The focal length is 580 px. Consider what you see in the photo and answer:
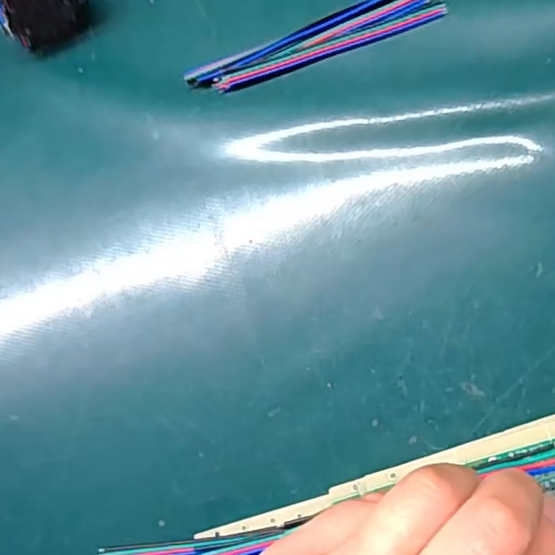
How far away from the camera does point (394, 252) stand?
0.798 feet

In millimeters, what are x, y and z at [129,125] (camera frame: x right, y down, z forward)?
(-65, -66, 277)

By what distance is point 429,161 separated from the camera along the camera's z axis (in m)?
0.247

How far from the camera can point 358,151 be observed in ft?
0.835

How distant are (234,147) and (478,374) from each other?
0.467ft

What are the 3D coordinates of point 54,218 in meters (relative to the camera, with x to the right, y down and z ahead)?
(-0.099, -0.025, 0.278)

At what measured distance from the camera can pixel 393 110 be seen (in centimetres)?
25.2

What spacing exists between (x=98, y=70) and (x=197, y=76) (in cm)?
5.0

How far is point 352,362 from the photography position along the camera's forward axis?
23.8 cm

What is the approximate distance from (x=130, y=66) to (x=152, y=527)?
20.5 centimetres

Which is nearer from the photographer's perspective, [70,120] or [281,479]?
[281,479]

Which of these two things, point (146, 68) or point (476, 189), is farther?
point (146, 68)

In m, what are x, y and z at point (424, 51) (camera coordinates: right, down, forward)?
(0.063, -0.094, 0.255)

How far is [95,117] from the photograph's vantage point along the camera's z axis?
11.07 inches

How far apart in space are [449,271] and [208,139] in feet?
0.393

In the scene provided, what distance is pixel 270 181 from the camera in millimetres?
260

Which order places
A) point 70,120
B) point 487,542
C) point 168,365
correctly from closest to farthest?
1. point 487,542
2. point 168,365
3. point 70,120

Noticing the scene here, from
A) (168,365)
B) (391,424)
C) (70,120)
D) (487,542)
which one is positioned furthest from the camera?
(70,120)

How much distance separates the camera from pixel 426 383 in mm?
231

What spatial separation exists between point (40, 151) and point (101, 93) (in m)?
0.039

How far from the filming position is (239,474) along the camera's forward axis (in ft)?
0.787

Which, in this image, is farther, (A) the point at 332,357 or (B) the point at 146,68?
(B) the point at 146,68

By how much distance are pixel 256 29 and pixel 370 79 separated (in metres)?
0.055
